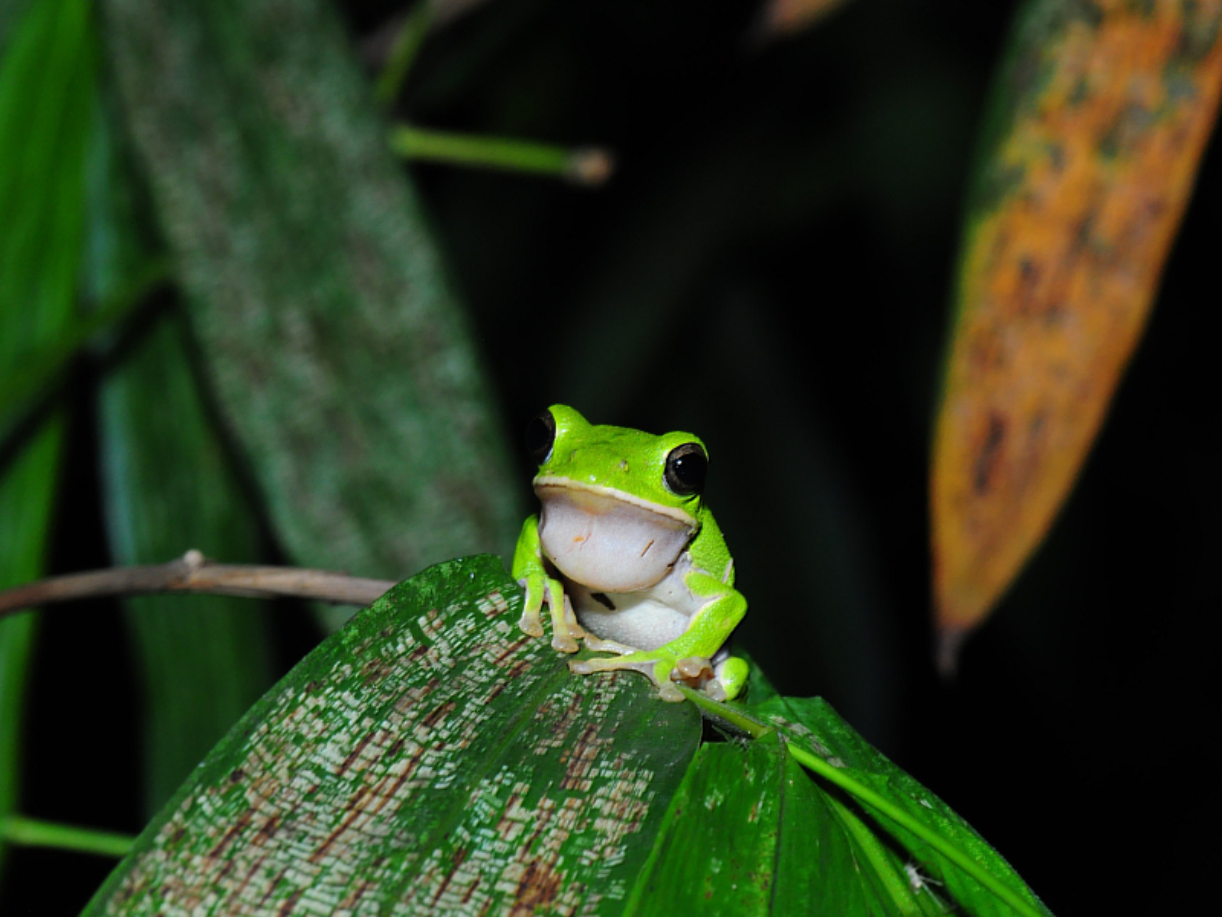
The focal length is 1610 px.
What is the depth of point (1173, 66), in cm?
11.7
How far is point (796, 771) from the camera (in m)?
0.091
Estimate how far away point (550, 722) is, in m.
0.093
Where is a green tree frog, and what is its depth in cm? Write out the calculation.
Location: (630, 555)
Endpoints: (553, 405), (712, 696)
Apparent size = sqrt((712 - 553)^2 + (696 - 405)^2) = 332 px
Physical size ≈ 2.6 cm
Distance from the camera = focal length * physical size / apparent size = 1610 * 2.6 / 332 = 12.6 cm
